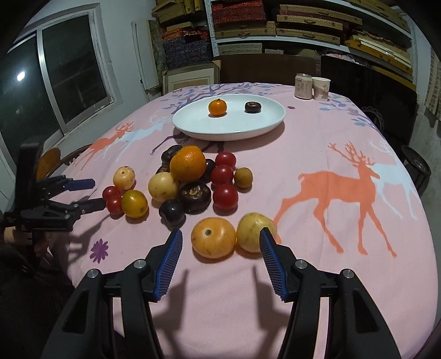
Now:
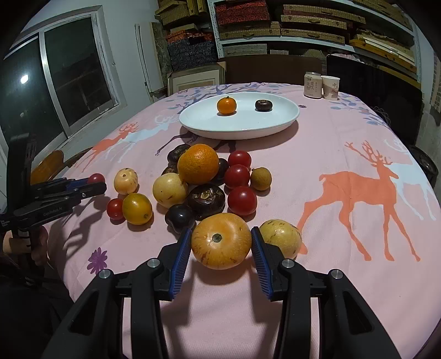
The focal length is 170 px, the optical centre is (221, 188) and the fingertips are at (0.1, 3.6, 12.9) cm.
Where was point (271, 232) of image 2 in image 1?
[252, 222]
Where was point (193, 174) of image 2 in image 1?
[183, 174]
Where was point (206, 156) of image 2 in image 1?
[194, 158]
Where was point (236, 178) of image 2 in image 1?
[221, 177]
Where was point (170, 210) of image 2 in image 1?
[163, 204]
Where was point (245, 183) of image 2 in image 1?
[229, 181]
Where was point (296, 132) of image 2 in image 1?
[282, 134]
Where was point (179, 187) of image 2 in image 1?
[171, 185]
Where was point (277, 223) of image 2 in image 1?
[257, 215]
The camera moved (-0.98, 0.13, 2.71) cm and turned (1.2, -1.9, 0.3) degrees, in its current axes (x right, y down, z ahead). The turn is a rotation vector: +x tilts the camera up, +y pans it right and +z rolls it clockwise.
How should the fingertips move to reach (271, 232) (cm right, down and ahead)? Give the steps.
Same point in image 1: (252, 222)
Lens distortion: too large to triangulate
Estimated depth: about 12.0 cm
Right of the camera: about 3.7 cm
Down from the camera: about 3.3 cm
Offset = (right, down, depth) - fingertips = (3.7, 3.3, 12.0) - (0.1, 3.6, 12.9) = (3.6, -0.3, -0.9) cm
Between the fingers? maybe
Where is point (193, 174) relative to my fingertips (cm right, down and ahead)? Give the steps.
Same point in image 1: (183, 174)
Lens distortion: small
Corrected for the turn = (183, 174) rotated by (-1.2, 1.9, -0.3) degrees = (189, 178)
Disparity in x = 189 - 193 = -4 px, too small to triangulate
Estimated depth: about 17.1 cm
Right of the camera = (x - centre x) * depth / focal length = (193 - 221) * 17.1 / 170 = -2.8 cm
Down from the camera = (y - centre y) * depth / focal length = (174 - 188) * 17.1 / 170 = -1.4 cm
Offset = (right, down, depth) - fingertips = (-2.8, -1.4, 17.1) - (0.1, 3.6, 12.9) = (-2.9, -5.0, 4.2) cm
Between the fingers? no
